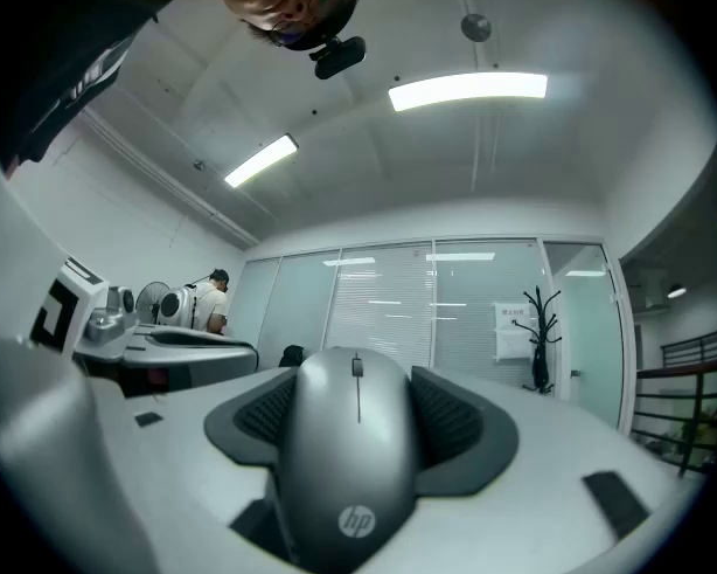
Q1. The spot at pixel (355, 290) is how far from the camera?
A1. About 6.1 feet.

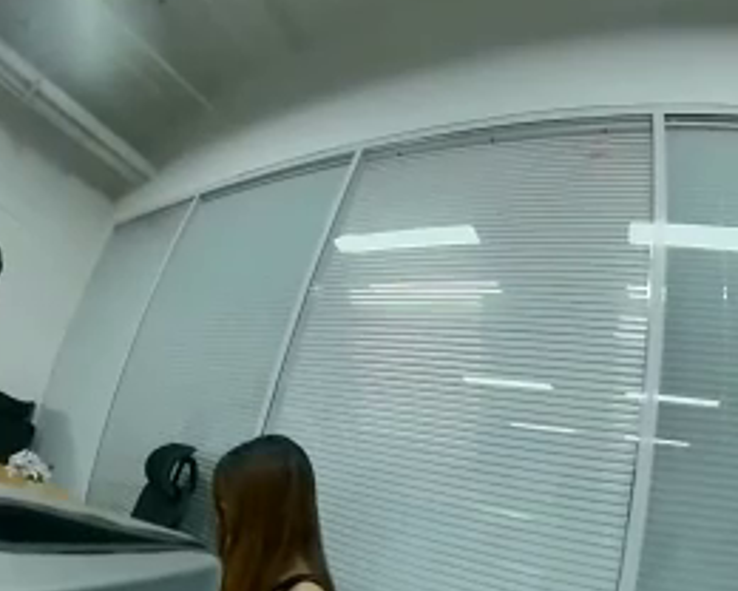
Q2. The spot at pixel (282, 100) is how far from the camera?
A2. About 7.7 feet.

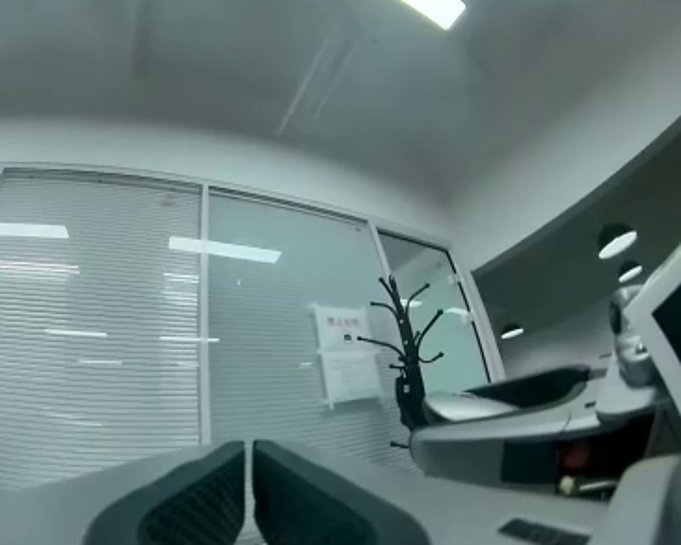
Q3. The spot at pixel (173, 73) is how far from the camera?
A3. About 5.0 feet.

